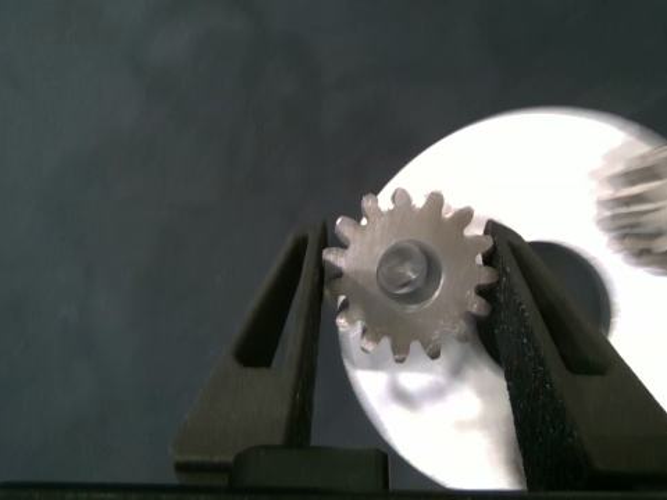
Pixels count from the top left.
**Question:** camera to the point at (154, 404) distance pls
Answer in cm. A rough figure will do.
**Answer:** 17 cm.

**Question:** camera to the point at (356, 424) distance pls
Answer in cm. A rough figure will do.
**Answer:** 16 cm.

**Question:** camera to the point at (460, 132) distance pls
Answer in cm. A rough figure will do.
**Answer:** 15 cm.

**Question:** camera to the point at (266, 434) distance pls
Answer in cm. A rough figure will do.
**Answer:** 7 cm.

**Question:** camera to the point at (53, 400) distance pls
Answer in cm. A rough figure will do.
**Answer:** 18 cm.

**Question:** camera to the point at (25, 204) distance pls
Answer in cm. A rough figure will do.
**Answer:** 18 cm.

